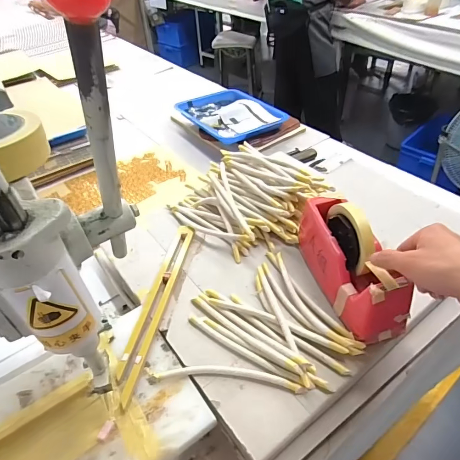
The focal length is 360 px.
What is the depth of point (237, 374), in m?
0.441
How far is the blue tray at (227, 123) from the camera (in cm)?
100.7
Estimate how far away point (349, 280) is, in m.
0.454
